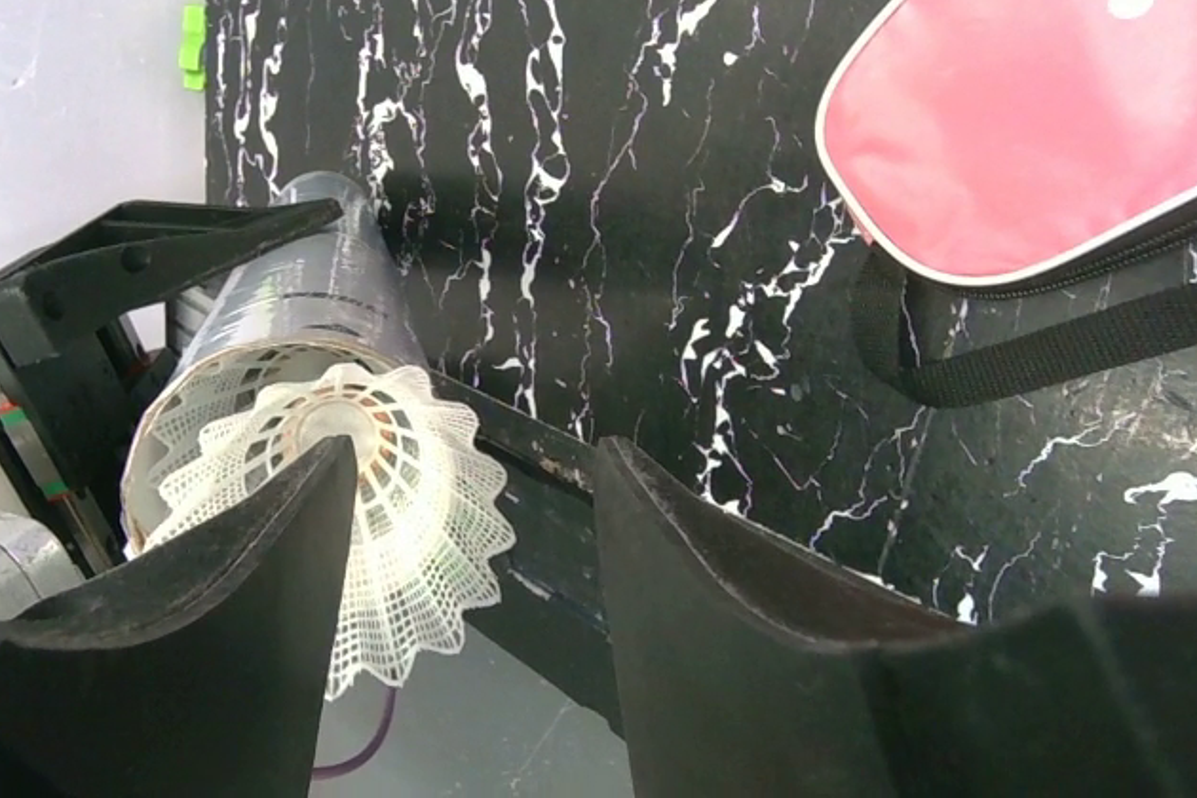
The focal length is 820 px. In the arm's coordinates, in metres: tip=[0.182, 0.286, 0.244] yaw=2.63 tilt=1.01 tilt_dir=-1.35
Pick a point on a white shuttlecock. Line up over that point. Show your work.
White shuttlecock: at (407, 485)
Spot straight below the gripper: (933, 328)
Gap right in the image: about -0.027 m
Gap up in the image: about -0.014 m
Image right, in the arm's axes = (cos(yaw), sin(yaw)) = (cos(2.63), sin(2.63)) = (-0.872, 0.490)
Image up, in the arm's axes = (-sin(yaw), cos(yaw)) = (-0.490, -0.872)
Move = gap right * image right + gap up * image up = -0.027 * (-0.872, 0.490) + (-0.014) * (-0.490, -0.872) = (0.030, -0.001) m
Goal = tip + move = (0.182, 0.286) + (0.030, -0.001) = (0.212, 0.285) m
Length of the move = sqrt(0.030^2 + (-0.001)^2) = 0.030 m
Lined up to begin with (within 0.02 m)? 0.030 >= 0.02, so no
